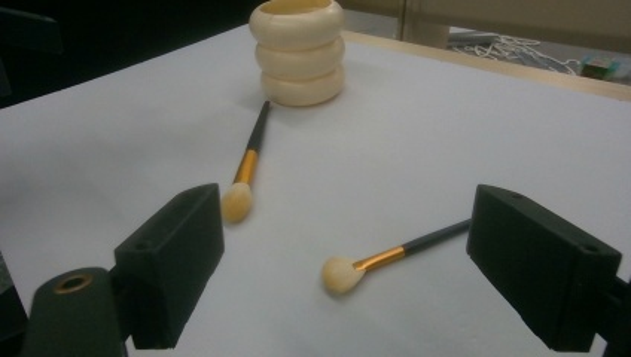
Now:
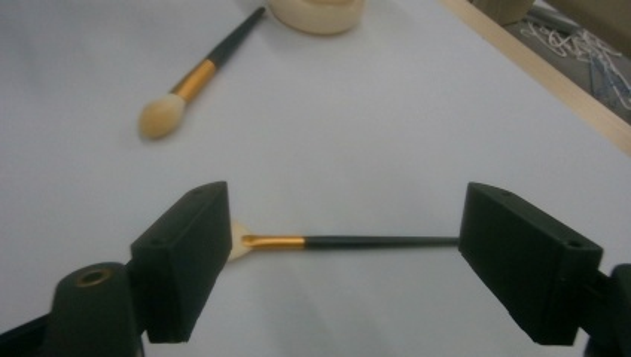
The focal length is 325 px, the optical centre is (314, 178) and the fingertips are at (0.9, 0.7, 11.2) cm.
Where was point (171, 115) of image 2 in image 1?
[245, 198]
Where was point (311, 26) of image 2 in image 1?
[310, 99]
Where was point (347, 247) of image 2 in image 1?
[437, 242]
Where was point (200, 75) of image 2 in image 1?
[249, 161]
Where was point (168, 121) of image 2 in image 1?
[244, 203]
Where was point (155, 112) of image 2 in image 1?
[232, 200]
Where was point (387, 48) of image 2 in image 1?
[376, 94]
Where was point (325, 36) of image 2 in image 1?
[324, 103]
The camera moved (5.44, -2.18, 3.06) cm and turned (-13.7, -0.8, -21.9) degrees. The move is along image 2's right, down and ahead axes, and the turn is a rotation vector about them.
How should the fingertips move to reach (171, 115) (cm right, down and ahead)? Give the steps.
Same point in image 1: (245, 198)
Lens distortion: small
With the camera's turn undone = (245, 198) rotated by (13.7, 0.8, 21.9) degrees = (260, 94)
Parallax in x = 260 - 171 = 89 px
Pixels from centre = 260 - 314 = -54 px
Depth = (focal length * move right - pixels from centre * move ahead) / parallax = (325 * 5.44 - (-54) * 3.06) / 89 = (1768 - (-165.24)) / 89 = 1933.24 / 89 = 21.7 cm
Right of the camera = (x - centre x) * depth / focal length = (171 - 314) * 21.7 / 325 = -9.5 cm
Down from the camera = (y - centre y) * depth / focal length = (115 - 178) * 21.7 / 325 = -4.2 cm
From the fingertips = (right, down, depth) - fingertips = (-9.5, -4.2, 21.7) - (0.9, 0.7, 11.2) = (-10.4, -4.9, 10.5) cm
Between the fingers? no
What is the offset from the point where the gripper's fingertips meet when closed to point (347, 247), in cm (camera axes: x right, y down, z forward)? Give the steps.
Same point in image 1: (437, 242)
Lens distortion: small
With the camera's turn undone = (437, 242) rotated by (13.7, 0.8, 21.9) degrees = (420, 206)
Parallax in x = 420 - 347 = 73 px
Pixels from centre = 420 - 314 = 106 px
Depth = (focal length * move right - pixels from centre * move ahead) / parallax = (325 * 5.44 - 106 * 3.06) / 73 = (1768 - 324.36) / 73 = 1443.64 / 73 = 19.8 cm
Right of the camera = (x - centre x) * depth / focal length = (347 - 314) * 19.8 / 325 = 2.0 cm
Down from the camera = (y - centre y) * depth / focal length = (247 - 178) * 19.8 / 325 = 4.2 cm
From the fingertips = (right, down, depth) - fingertips = (2.0, 4.2, 19.8) - (0.9, 0.7, 11.2) = (1.1, 3.5, 8.6) cm
Between the fingers? no
